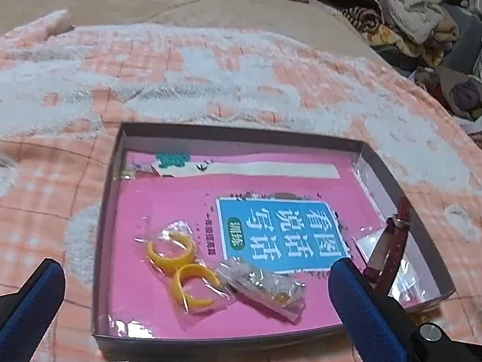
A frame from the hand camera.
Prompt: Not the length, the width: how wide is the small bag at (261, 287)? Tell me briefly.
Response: The breadth of the small bag at (261, 287) is about 0.025m.

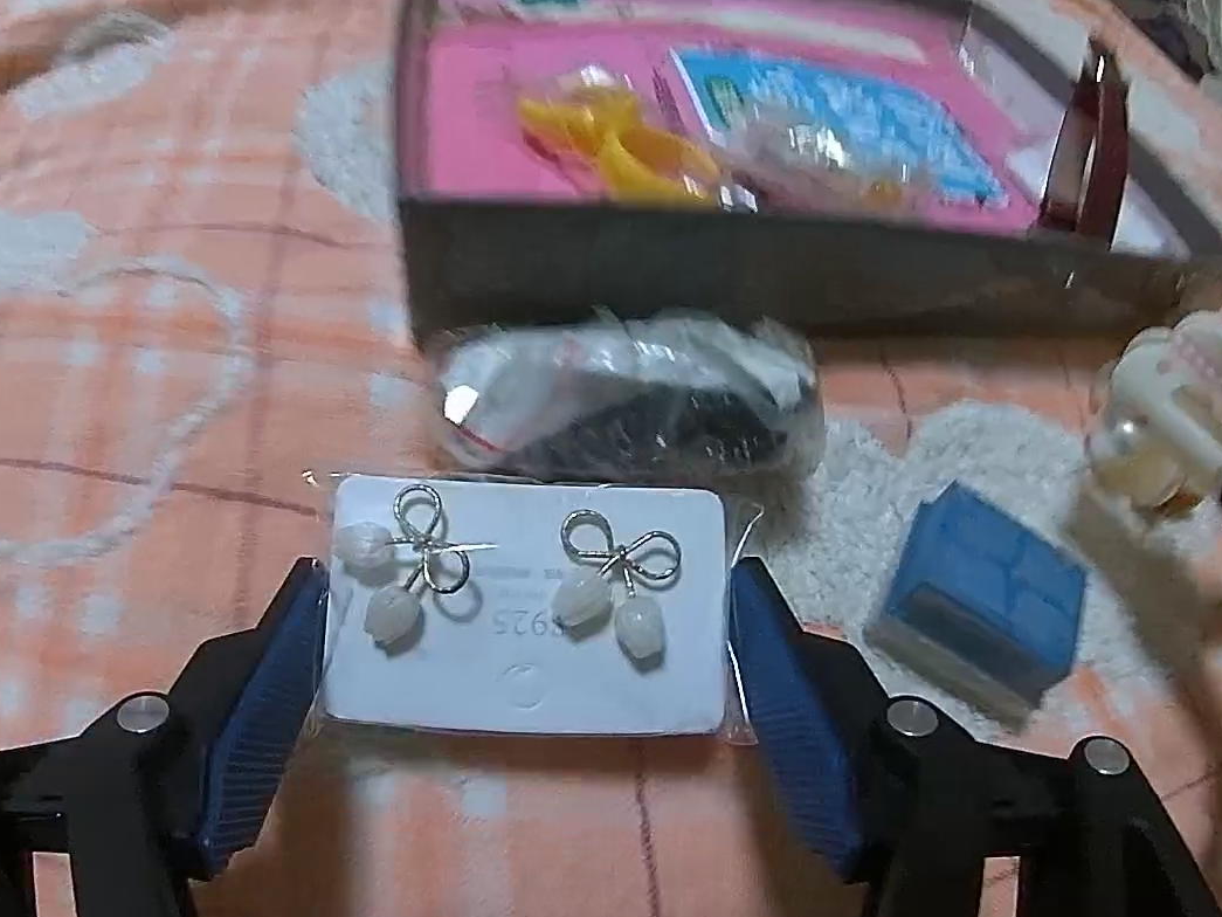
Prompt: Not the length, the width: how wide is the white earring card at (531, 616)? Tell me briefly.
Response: The breadth of the white earring card at (531, 616) is about 0.040m.

